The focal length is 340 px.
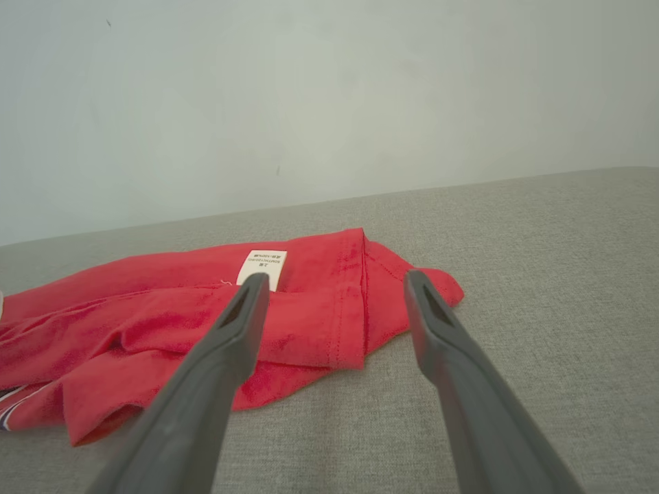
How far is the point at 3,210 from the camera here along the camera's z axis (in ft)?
2.149

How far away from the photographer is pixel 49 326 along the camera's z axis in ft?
0.675

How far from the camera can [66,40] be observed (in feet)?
1.582

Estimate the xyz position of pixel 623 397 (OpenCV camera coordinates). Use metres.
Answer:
(0.141, 0.072, 0.149)

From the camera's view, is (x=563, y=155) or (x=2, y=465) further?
(x=563, y=155)

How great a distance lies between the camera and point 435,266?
24.8cm

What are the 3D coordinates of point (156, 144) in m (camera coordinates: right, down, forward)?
(-0.279, -0.165, 0.552)

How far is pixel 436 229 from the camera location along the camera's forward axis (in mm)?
294

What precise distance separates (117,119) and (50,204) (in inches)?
9.59

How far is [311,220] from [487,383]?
11.65 inches

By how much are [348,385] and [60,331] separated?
0.174 m

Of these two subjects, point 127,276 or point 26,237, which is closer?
point 127,276

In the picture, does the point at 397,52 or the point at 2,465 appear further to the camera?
the point at 397,52

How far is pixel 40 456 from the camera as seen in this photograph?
179 mm

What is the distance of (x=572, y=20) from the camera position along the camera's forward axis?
405mm

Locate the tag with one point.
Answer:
(262,267)

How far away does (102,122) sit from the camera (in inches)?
21.34

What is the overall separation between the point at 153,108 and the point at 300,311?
48.4cm
